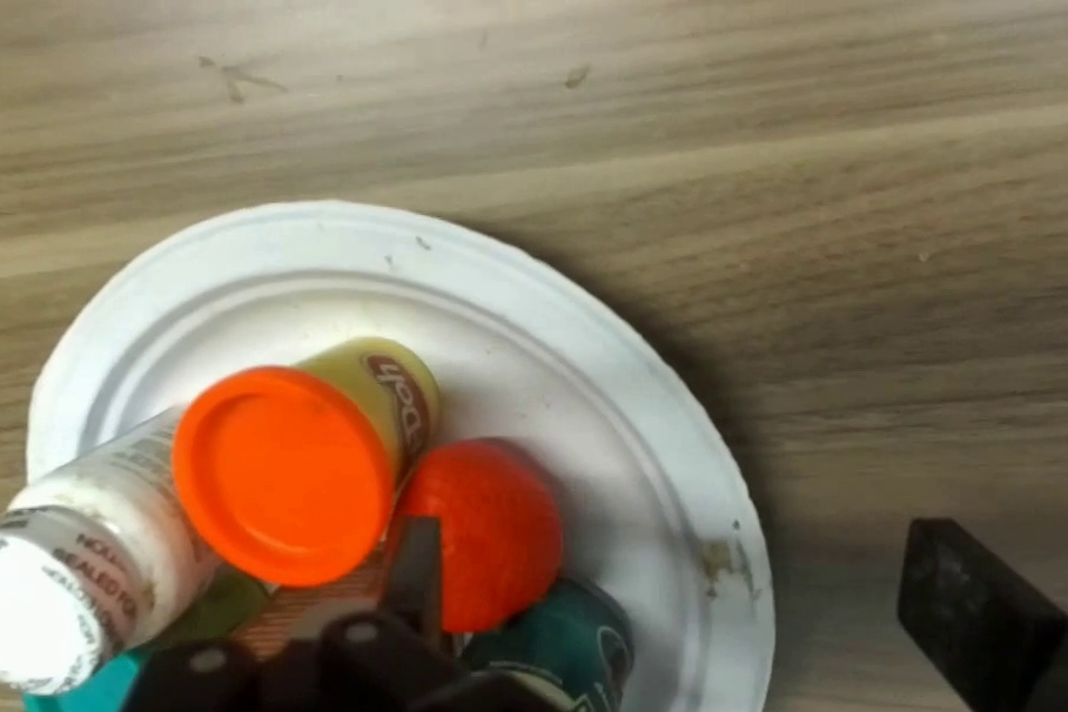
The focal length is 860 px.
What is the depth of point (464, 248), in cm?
19.5
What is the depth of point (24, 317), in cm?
26.2
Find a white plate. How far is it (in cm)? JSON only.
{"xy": [674, 434], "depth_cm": 19.8}
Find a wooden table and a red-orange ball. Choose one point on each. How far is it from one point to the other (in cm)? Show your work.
Wooden table: pixel (992, 353), depth ~ 19.3 cm
Red-orange ball: pixel (497, 529), depth ~ 19.8 cm
Gap across the image ~ 11.8 cm
Depth gap = 19.8 - 19.3 = 0.5 cm
Distance = sqrt(gap across the image**2 + depth gap**2) = sqrt(11.8**2 + 0.5**2) = 11.8 cm
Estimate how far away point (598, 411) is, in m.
0.212
